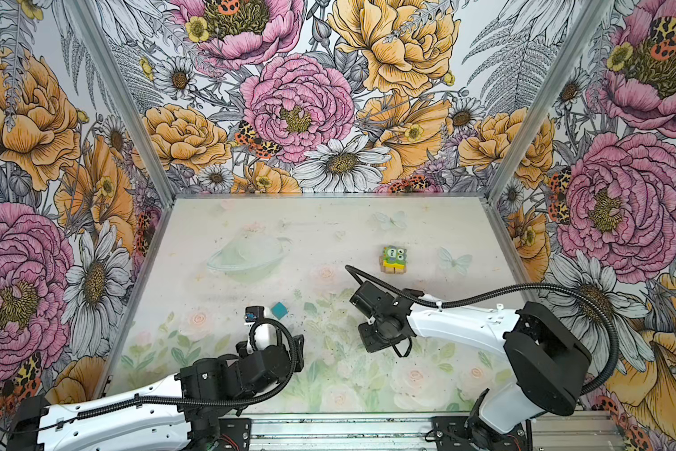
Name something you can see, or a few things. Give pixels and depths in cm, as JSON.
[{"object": "teal cube block", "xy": [279, 310], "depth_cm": 93.4}]
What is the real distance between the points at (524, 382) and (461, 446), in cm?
38.0
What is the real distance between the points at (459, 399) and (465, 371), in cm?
7.1
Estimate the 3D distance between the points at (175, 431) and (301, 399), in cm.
29.4
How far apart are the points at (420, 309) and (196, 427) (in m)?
0.477
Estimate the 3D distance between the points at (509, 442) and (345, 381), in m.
0.376
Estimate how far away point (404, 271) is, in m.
1.006
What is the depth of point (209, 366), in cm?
55.8
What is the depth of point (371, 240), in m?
1.118
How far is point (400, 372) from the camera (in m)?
0.846
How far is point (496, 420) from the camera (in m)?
0.619
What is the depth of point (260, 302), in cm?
96.7
